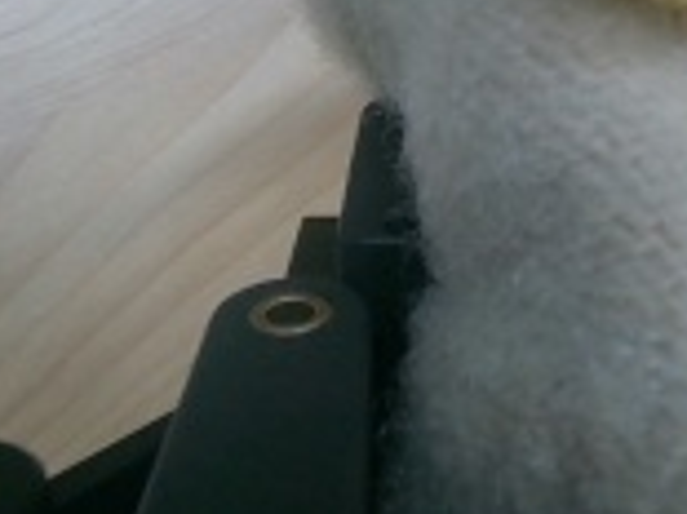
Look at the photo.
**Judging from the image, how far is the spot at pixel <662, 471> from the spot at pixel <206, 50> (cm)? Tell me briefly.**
20.2 cm or so.

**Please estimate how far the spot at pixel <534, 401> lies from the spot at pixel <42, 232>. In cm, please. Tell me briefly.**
Roughly 18.8 cm in a straight line.

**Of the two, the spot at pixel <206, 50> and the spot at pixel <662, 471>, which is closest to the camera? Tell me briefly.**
Looks like the spot at pixel <662, 471>.

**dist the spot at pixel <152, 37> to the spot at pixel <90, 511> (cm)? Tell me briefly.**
Roughly 18.6 cm in a straight line.

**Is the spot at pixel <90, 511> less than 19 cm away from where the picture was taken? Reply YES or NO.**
YES

